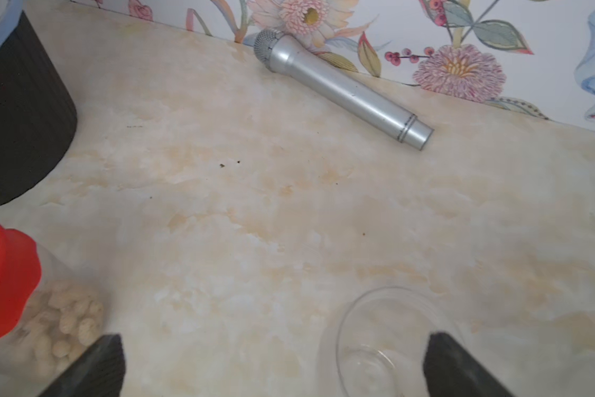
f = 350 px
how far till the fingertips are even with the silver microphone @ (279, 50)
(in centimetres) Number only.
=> 37.3
